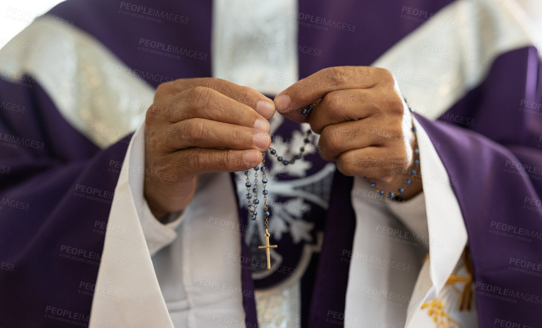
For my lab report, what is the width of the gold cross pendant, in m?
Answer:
0.015 metres
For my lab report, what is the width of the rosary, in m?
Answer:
0.147 metres
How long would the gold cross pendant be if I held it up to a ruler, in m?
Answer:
0.033 metres
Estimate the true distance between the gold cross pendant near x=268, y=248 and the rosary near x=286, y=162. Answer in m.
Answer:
0.075 metres
